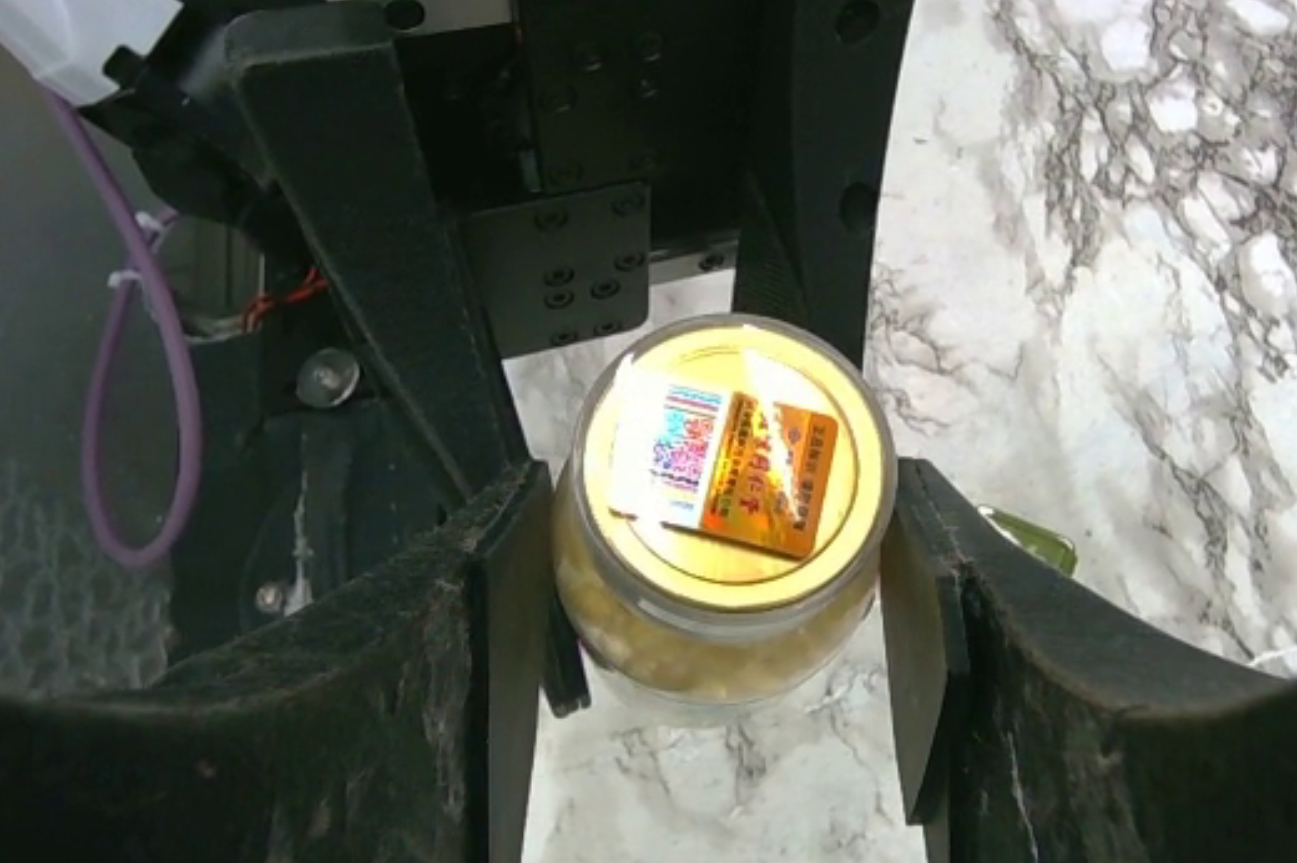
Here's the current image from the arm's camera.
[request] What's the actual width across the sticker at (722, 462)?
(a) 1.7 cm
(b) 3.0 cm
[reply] a
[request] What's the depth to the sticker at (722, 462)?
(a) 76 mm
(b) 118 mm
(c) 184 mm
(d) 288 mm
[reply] b
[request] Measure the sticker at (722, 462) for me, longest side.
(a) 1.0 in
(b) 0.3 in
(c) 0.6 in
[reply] a
